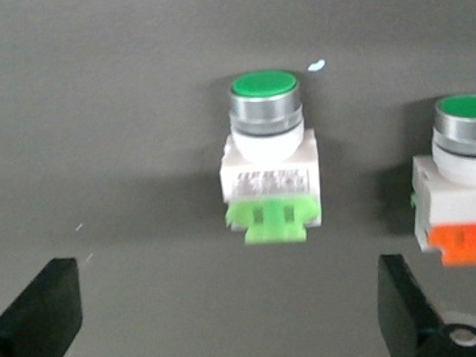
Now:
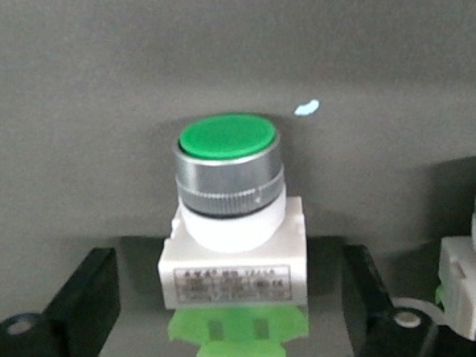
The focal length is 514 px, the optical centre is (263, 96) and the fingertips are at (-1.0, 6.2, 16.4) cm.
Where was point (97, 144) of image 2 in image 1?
[169, 96]
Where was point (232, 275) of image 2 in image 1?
[269, 176]
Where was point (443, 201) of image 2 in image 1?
[412, 129]
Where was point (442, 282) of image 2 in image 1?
[414, 188]
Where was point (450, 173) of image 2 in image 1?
[416, 110]
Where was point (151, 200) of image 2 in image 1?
[206, 135]
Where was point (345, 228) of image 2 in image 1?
[345, 150]
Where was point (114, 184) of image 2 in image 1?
[180, 124]
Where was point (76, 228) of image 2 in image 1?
[151, 158]
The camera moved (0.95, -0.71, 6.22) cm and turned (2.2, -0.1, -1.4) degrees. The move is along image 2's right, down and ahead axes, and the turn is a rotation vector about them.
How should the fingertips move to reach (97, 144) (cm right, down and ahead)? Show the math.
Same point in image 1: (169, 96)
Lens distortion: small
Corrected for the turn = (169, 96) rotated by (-2.2, 0.1, 1.4) degrees = (170, 113)
Disparity in x = 170 - 97 = 73 px
Pixels from centre = 170 - 263 = -93 px
Depth = (focal length * move right - pixels from centre * move ahead) / disparity = (514 * 0.95 - (-93) * 6.22) / 73 = (488.3 - (-578.46)) / 73 = 1066.76 / 73 = 14.6 cm
Right of the camera = (x - centre x) * depth / focal length = (97 - 263) * 14.6 / 514 = -4.7 cm
Down from the camera = (y - centre y) * depth / focal length = (144 - 96) * 14.6 / 514 = 1.4 cm
Offset = (right, down, depth) - fingertips = (-4.7, 1.4, 14.6) - (-1.0, 6.2, 16.4) = (-3.7, -4.8, -1.8) cm
Would closing now pinch that exact spot? no
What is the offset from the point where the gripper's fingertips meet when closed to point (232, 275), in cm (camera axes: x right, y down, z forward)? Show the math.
Same point in image 1: (269, 176)
Lens distortion: small
Corrected for the turn = (269, 176) rotated by (-2.2, 0.1, 1.4) degrees = (268, 196)
Disparity in y = 196 - 275 = -79 px
Pixels from centre = 196 - 96 = 100 px
Depth = (focal length * move down - pixels from centre * move ahead) / disparity = (514 * (-0.71) - 100 * 6.22) / (-79) = (-364.94 - 622) / (-79) = -986.94 / (-79) = 12.5 cm
Right of the camera = (x - centre x) * depth / focal length = (232 - 263) * 12.5 / 514 = -0.8 cm
Down from the camera = (y - centre y) * depth / focal length = (275 - 96) * 12.5 / 514 = 4.4 cm
Offset = (right, down, depth) - fingertips = (-0.8, 4.4, 12.5) - (-1.0, 6.2, 16.4) = (0.2, -1.8, -3.9) cm
Would closing now pinch that exact spot? no
